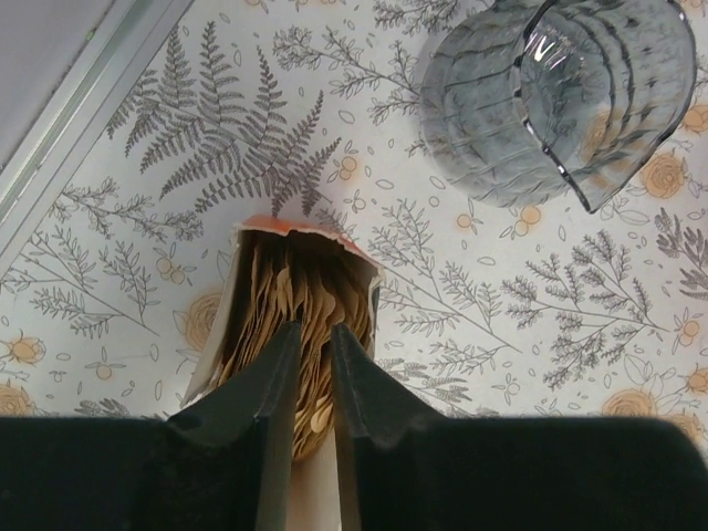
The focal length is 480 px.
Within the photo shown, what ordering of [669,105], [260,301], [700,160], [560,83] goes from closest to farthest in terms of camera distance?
[260,301]
[669,105]
[560,83]
[700,160]

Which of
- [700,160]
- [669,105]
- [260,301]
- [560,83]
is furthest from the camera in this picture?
[700,160]

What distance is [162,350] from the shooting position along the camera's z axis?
0.28 metres

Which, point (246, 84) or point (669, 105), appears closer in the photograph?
point (669, 105)

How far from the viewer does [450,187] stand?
0.955ft

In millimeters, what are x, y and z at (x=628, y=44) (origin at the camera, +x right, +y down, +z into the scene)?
(128, -103, 230)

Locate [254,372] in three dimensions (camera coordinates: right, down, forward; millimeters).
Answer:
(-21, 23, 99)

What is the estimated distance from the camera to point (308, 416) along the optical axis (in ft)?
0.56

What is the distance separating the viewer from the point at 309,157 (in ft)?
0.91

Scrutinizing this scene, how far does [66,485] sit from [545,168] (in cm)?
22.2

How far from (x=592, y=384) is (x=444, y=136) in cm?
19.6

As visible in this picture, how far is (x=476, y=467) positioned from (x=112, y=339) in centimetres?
29.3

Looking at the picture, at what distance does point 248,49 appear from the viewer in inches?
10.41

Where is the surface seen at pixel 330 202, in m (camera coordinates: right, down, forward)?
(-0.015, -0.037, 0.283)

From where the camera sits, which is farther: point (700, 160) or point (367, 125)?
point (700, 160)

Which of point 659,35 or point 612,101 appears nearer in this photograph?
point 659,35

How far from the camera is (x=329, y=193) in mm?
282

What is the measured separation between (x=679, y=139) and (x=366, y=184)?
0.647 feet

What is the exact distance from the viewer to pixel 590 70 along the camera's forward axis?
28.4 cm

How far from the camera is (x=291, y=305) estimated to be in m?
0.17

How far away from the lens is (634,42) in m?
0.23

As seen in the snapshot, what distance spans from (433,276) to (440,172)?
64 millimetres

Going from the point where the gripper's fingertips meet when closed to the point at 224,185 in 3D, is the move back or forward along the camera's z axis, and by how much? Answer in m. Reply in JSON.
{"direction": "forward", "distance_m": 0.125}

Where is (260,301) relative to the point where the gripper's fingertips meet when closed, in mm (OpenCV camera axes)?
(-21, -8, 18)

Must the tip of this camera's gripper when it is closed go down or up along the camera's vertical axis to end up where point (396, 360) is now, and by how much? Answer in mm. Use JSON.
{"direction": "down", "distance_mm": 40}

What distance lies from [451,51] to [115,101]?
0.611 ft

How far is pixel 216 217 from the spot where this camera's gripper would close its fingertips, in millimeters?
153
